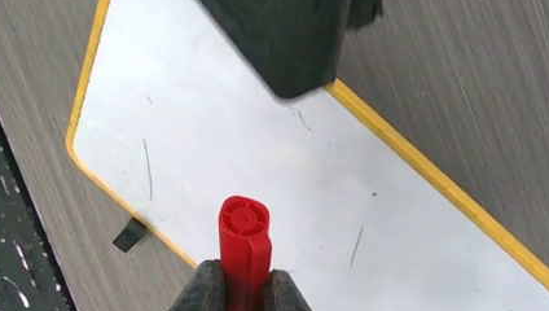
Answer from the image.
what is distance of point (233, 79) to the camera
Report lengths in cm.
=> The z-distance from the camera to point (233, 79) is 26.4 cm.
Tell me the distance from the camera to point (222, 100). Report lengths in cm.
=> Point (222, 100) has a depth from the camera of 27.6 cm.
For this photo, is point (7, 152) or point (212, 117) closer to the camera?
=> Depth-wise, of point (7, 152) and point (212, 117), the nearer is point (212, 117).
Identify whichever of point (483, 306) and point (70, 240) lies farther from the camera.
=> In terms of distance to the camera, between point (483, 306) and point (70, 240) the larger belongs to point (70, 240).
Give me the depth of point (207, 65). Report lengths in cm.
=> The picture puts point (207, 65) at a depth of 26.6 cm.
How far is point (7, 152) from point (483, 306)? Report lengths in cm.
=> The distance of point (7, 152) from point (483, 306) is about 35.4 cm.
